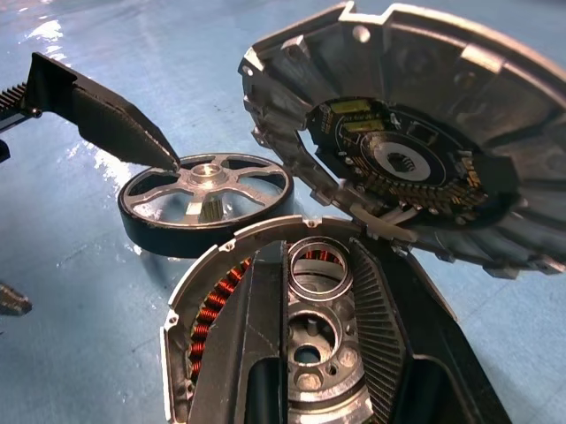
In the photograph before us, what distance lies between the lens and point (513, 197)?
7.4 cm

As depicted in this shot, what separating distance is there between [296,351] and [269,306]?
45mm

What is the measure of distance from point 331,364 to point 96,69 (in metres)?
0.374

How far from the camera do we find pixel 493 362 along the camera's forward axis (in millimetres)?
142

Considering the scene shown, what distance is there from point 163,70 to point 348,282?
0.308m

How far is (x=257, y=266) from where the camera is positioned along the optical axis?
0.283ft

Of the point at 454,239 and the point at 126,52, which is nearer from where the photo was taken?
the point at 454,239

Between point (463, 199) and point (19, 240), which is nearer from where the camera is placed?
point (463, 199)

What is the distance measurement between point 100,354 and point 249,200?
0.316 ft

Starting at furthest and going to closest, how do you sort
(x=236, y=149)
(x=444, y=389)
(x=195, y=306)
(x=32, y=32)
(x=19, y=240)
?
(x=32, y=32), (x=236, y=149), (x=19, y=240), (x=195, y=306), (x=444, y=389)

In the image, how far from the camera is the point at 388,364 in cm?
6.7

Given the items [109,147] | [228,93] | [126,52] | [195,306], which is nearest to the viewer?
[195,306]

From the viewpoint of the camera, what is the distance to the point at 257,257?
0.304 feet

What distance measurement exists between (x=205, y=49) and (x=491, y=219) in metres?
0.348

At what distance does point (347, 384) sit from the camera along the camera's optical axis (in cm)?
10.5

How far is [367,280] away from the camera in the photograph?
0.086m

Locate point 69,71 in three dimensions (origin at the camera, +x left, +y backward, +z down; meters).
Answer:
(0.090, -0.149, -0.060)

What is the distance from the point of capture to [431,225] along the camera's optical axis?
105mm

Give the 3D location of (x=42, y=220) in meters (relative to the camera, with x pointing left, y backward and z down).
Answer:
(0.142, -0.209, 0.005)

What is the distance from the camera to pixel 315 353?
109mm

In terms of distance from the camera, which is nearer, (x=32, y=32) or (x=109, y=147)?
(x=109, y=147)

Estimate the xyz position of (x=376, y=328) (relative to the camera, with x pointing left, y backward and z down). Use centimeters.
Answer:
(-2.1, -7.5, 2.5)

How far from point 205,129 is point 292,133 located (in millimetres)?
174
